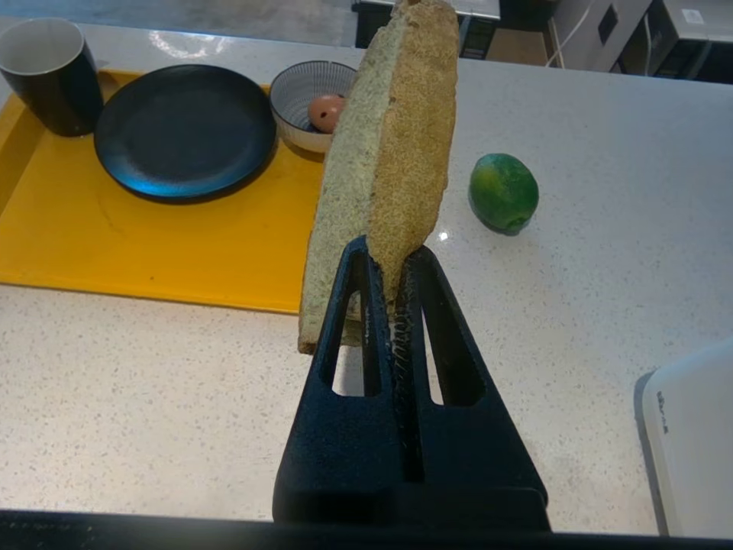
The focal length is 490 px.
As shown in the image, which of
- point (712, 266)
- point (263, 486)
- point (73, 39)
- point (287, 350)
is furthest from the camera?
point (712, 266)

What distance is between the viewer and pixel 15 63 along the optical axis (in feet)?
1.615

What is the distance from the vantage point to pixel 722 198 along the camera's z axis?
59.8 centimetres

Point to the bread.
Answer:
(386, 165)

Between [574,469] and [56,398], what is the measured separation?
0.457 meters

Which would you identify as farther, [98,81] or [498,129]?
[498,129]

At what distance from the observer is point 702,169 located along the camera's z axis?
619 mm

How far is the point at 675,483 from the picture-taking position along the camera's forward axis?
0.395m

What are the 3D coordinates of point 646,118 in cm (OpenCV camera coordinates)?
(36.4, -20.5, 65.3)

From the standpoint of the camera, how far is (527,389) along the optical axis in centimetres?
45.9

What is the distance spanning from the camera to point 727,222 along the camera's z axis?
1.907 ft

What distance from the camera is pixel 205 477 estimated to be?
39.2cm

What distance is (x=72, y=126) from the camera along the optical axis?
1.729 feet

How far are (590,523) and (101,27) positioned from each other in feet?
2.644

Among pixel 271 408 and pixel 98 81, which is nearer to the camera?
pixel 271 408

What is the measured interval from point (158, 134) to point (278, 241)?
195 mm

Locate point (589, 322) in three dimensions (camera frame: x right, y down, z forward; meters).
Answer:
(0.222, 0.048, 0.500)

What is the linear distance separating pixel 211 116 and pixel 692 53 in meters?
1.976
